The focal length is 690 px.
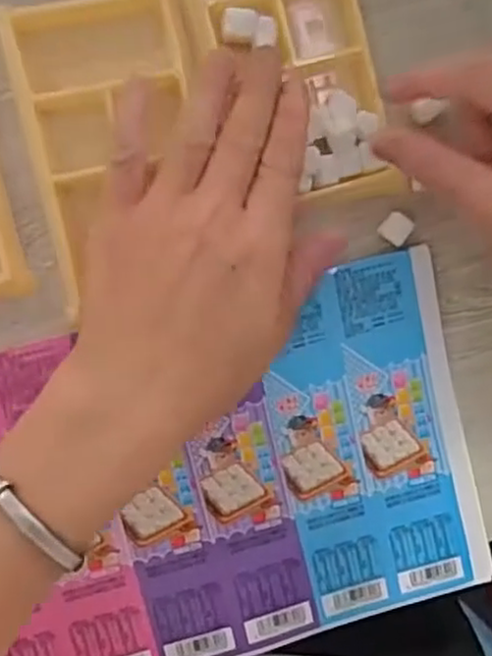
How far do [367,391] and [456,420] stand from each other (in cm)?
4.9

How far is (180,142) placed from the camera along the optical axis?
0.279m

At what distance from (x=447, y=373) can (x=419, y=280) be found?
4.9 centimetres

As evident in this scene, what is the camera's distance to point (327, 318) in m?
0.327

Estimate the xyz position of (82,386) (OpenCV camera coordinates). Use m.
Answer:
(-0.059, 0.021, 0.251)

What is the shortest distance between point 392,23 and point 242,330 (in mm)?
166

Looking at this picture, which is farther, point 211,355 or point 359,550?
point 359,550

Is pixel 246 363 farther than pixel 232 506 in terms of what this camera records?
No

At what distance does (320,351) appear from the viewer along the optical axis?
32.9 cm

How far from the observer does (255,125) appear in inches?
11.45

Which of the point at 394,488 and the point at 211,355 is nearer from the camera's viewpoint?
the point at 211,355

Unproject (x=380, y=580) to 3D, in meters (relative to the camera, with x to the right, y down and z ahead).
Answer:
(0.068, 0.127, 0.343)

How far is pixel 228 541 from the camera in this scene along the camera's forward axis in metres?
0.331

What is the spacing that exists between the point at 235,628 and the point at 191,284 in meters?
0.180

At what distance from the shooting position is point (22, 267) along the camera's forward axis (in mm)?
303

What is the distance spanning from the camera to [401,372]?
0.337 m

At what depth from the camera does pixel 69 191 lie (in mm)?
300

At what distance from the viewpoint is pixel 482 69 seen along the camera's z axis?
25.5 cm

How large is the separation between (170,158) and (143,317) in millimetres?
68

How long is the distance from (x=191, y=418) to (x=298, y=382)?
0.082m

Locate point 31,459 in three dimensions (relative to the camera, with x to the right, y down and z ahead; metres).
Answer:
(-0.076, 0.047, 0.246)
